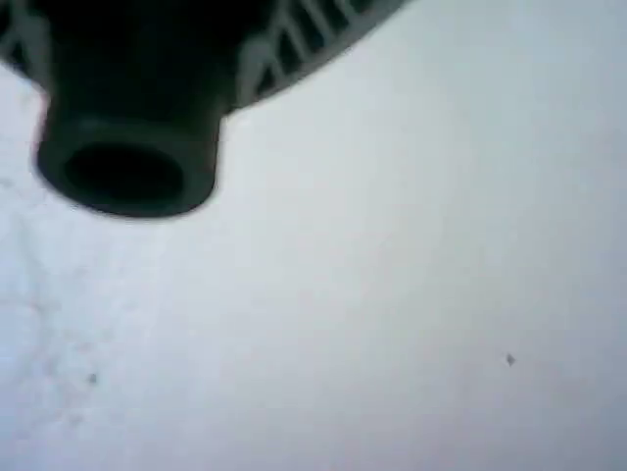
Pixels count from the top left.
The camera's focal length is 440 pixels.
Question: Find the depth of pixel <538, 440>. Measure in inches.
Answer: 10.6 in.

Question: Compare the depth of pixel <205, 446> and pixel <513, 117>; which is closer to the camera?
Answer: Pixel <513, 117>.

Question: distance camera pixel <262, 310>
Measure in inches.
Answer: 10.5 in.

